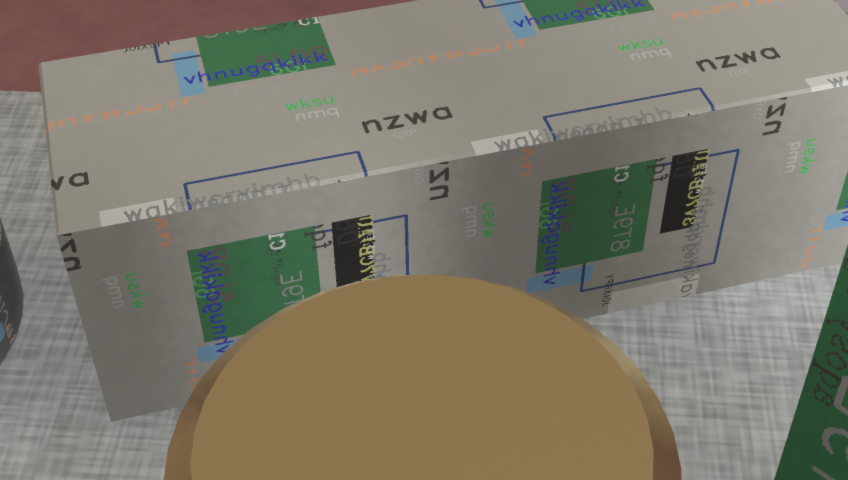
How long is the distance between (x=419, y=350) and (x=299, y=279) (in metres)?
0.134

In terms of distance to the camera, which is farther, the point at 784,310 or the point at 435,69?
the point at 784,310

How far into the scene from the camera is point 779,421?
1.047 feet

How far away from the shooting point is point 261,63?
0.316 metres

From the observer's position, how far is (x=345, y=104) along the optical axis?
304 millimetres

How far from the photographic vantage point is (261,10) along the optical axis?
6.347ft

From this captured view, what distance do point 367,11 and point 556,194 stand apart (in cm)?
7.1

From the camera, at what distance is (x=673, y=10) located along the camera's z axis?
13.01 inches

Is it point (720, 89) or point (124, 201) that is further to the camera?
point (720, 89)

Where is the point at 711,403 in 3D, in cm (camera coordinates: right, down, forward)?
(7.2, 4.1, 32.3)

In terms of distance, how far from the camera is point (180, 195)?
0.925ft

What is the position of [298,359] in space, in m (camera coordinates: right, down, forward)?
(-0.017, 0.016, 0.172)

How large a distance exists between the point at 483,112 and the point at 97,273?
95 millimetres

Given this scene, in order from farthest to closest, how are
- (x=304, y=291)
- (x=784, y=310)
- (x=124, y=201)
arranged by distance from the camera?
1. (x=784, y=310)
2. (x=304, y=291)
3. (x=124, y=201)

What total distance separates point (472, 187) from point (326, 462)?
14.6cm

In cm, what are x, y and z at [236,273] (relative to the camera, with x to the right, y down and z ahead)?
(-4.3, 0.8, 29.7)

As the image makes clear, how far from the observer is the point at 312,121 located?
0.300 metres

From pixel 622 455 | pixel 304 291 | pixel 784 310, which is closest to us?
pixel 622 455

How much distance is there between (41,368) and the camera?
0.333m

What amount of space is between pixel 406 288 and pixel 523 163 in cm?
12.2

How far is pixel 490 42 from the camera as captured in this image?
32.1cm

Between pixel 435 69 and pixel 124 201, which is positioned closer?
pixel 124 201
